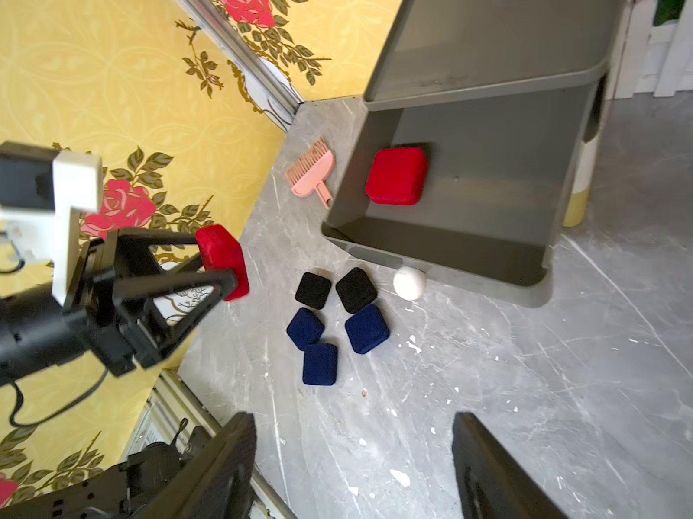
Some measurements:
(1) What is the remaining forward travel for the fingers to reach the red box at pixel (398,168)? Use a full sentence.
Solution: Along the gripper's pointing direction, the red box at pixel (398,168) lies ahead of the fingertips by 10.0 inches.
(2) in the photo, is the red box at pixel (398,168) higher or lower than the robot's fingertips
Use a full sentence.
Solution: In the photo, the red box at pixel (398,168) appears higher than the robot's fingertips.
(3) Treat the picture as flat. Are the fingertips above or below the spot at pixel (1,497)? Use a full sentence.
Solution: The fingertips appear above the spot at pixel (1,497) in the picture.
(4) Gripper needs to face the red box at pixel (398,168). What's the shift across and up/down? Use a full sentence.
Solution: Before approaching the red box at pixel (398,168), the arm must first move 2.0 inches to the right and 1.2 inches up.
